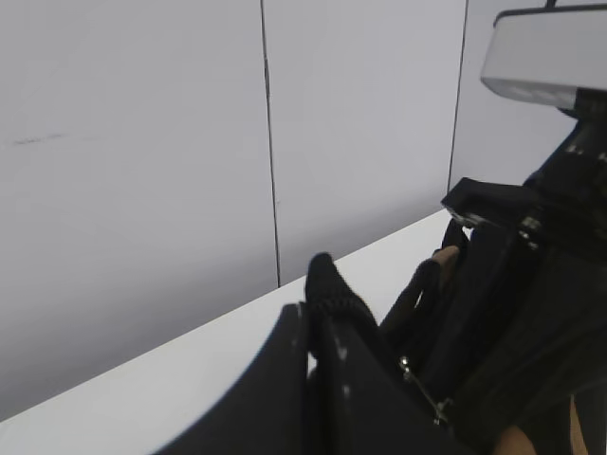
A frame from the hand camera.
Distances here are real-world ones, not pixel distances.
measured distance the point at (280,101) to the point at (158,224) ... 198 mm
distance from camera to the point at (354,136) ... 650 mm
the point at (4,162) camera distance ... 386 mm
the point at (280,101) range from camera ... 549 mm
